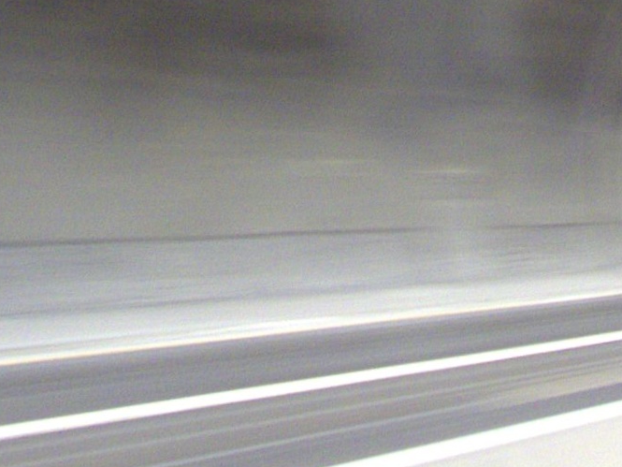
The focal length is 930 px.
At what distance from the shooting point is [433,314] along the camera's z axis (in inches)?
403

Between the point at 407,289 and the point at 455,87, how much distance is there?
287 cm

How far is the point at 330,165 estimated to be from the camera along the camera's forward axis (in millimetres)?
11547

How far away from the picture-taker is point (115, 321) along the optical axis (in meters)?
9.37

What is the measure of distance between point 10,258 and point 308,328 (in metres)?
2.93

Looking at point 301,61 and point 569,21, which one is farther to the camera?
point 569,21

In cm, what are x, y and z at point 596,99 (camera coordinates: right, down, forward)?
(443, -199, 1388)

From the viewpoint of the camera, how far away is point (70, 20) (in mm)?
9710

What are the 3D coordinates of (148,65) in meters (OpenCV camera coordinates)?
(-1.69, -1.72, 10.20)

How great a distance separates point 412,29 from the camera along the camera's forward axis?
11.7 meters

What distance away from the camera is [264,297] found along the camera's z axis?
35.7ft

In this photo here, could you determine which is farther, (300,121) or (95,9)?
(300,121)

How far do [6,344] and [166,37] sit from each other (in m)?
3.60

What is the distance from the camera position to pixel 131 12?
9969 mm

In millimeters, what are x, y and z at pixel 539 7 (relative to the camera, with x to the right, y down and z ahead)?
(3197, -3050, 12587)

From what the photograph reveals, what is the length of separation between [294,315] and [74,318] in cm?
210

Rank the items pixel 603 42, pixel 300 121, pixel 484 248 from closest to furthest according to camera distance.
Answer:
pixel 300 121 < pixel 484 248 < pixel 603 42

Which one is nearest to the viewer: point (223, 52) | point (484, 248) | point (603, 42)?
point (223, 52)

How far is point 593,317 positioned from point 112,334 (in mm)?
4837

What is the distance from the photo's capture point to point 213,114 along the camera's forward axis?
10717 millimetres

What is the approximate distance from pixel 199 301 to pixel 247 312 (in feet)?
2.76

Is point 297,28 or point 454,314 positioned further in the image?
point 297,28

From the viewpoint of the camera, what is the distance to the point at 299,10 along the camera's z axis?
10.9m
